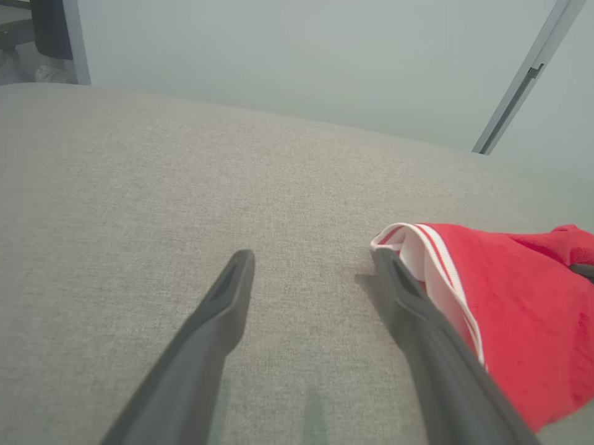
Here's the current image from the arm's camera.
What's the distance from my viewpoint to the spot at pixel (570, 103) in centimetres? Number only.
70.7
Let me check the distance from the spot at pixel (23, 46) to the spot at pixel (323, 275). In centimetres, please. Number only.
164.2
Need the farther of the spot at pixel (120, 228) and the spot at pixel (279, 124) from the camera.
spot at pixel (279, 124)
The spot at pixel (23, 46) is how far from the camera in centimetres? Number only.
119.1
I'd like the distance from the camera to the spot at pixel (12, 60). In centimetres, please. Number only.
121.1
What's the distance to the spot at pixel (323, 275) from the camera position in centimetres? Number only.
21.0
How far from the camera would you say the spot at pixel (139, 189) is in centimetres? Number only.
24.2
